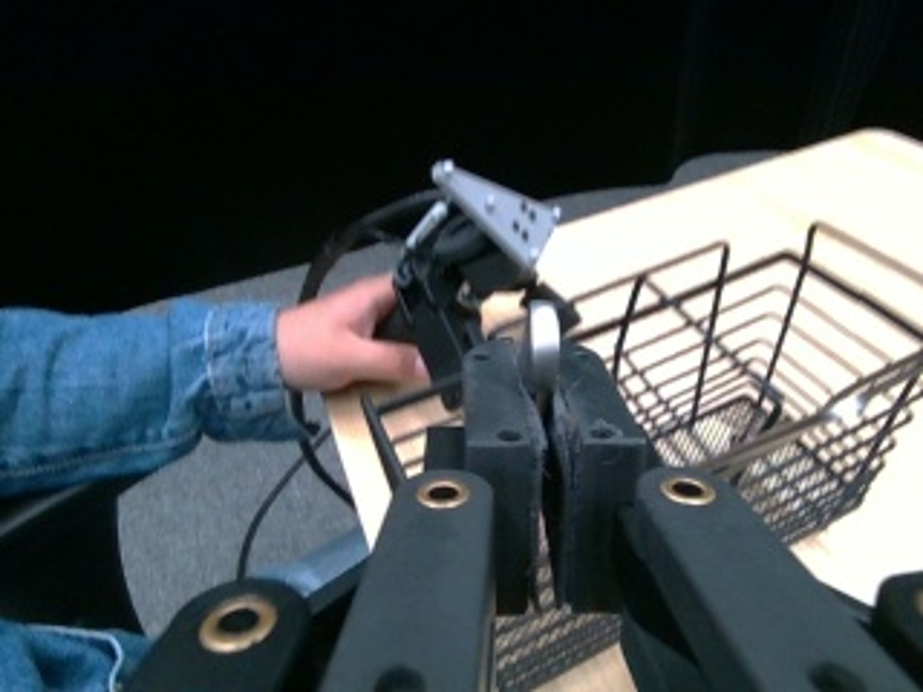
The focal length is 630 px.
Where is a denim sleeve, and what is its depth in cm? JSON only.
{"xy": [27, 399], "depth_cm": 35.2}
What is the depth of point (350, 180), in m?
1.363
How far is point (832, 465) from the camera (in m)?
0.299
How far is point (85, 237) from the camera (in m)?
1.272
